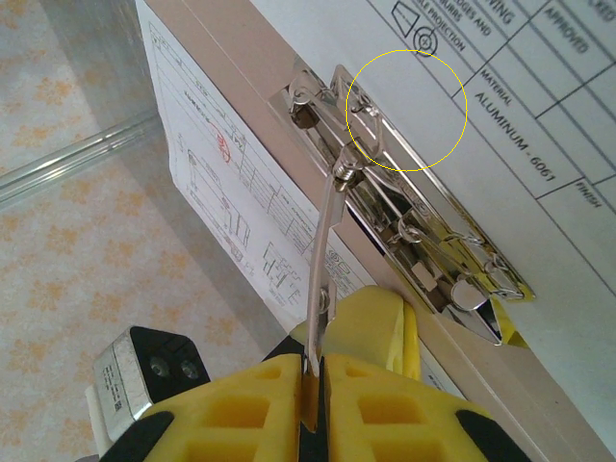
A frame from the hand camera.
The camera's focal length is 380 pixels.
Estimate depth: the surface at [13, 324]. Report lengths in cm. 57.6 centimeters from the camera.
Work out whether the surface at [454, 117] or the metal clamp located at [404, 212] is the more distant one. The metal clamp located at [404, 212], I'd say.
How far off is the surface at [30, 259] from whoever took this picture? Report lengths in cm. It's roughly 61.2 centimeters from the lens.
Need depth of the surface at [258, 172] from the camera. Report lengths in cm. Looks like 17.7 centimeters.
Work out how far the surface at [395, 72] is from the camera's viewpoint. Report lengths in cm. I'd estimate 8.1 centimeters.
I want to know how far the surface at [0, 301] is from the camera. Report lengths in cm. I'd estimate 58.3 centimeters.
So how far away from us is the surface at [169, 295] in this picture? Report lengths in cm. Looks like 64.4 centimeters.
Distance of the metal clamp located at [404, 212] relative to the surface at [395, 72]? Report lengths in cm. That's roughly 3.6 centimeters.
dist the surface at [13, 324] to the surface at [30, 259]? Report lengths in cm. roughly 10.5 centimeters
